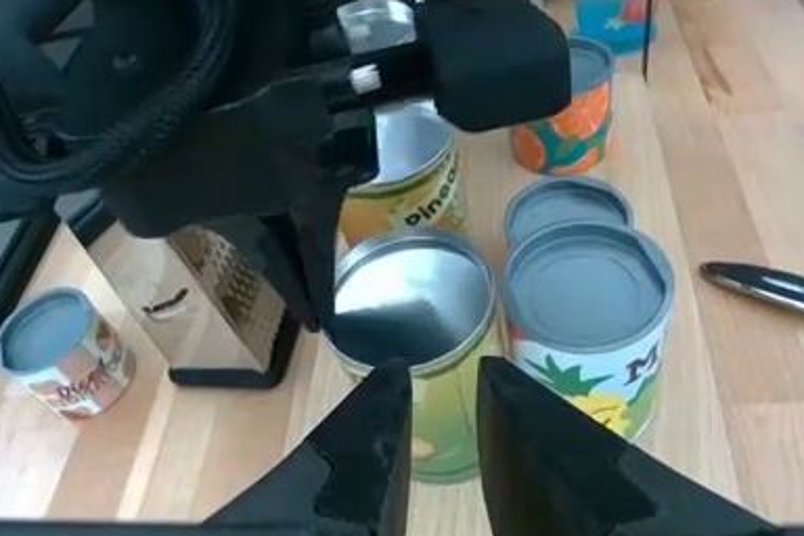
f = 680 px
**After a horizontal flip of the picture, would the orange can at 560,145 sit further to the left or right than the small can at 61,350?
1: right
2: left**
2

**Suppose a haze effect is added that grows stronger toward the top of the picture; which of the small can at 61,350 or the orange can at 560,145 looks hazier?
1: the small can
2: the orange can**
2

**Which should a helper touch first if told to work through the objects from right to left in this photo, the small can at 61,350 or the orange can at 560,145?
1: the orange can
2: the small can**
1

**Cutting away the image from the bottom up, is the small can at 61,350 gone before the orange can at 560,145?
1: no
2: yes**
2

